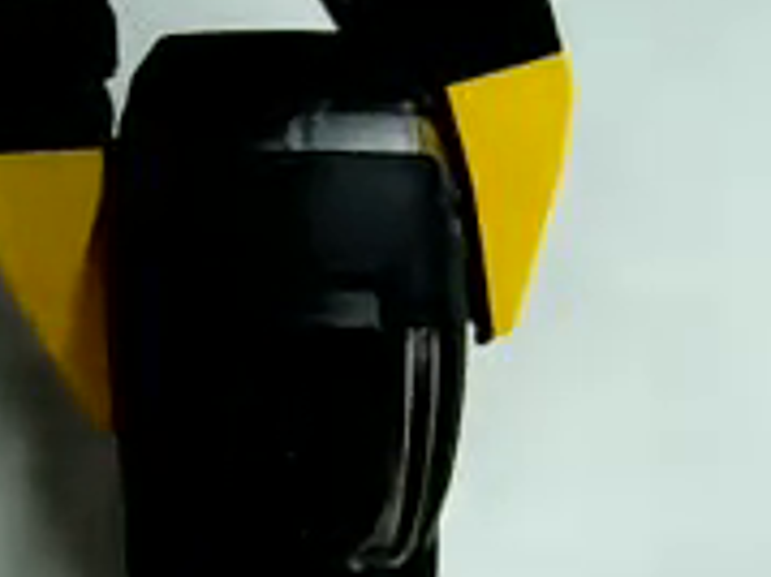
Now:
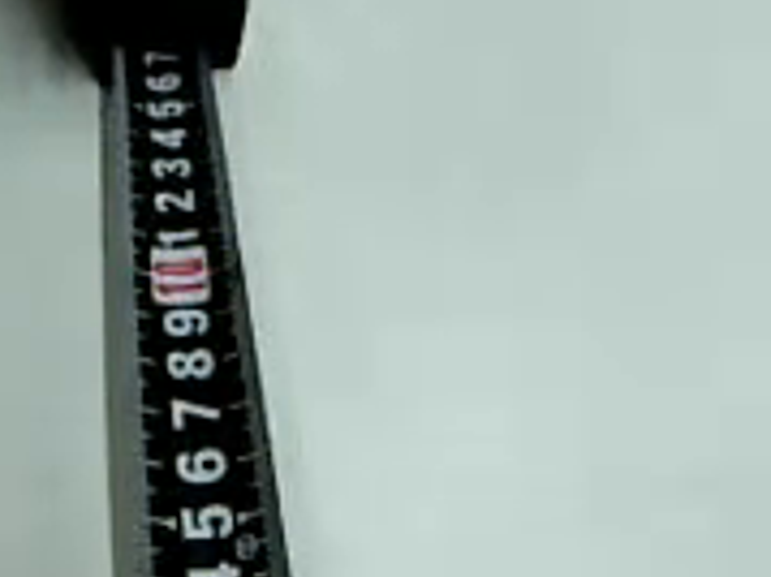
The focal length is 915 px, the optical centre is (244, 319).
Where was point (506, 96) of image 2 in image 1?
out of view
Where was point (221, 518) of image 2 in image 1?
out of view
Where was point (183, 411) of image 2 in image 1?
out of view
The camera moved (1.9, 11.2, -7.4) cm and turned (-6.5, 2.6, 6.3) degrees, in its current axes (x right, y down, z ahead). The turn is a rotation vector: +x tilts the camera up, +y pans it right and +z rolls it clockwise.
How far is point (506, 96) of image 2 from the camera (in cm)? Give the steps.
In image 1: out of view, so can't triangulate
Depth ≈ 20.5 cm
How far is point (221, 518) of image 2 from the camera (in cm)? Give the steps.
In image 1: out of view, so can't triangulate
Depth ≈ 14.0 cm
